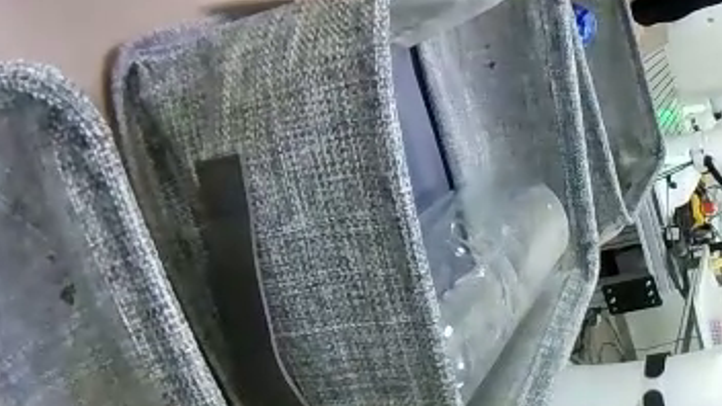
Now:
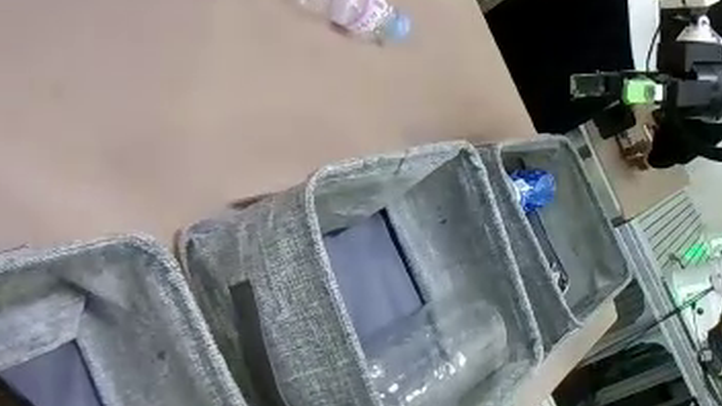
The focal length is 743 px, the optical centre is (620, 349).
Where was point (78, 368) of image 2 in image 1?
out of view
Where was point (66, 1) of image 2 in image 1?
out of view
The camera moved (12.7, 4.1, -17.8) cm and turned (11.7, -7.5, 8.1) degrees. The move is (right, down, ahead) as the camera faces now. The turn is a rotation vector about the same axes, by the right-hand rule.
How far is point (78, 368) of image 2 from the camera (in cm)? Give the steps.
Match in image 1: out of view, so can't triangulate
Depth ≈ 33.7 cm
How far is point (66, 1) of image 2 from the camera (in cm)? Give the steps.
Match in image 1: out of view, so can't triangulate
Depth ≈ 37.1 cm
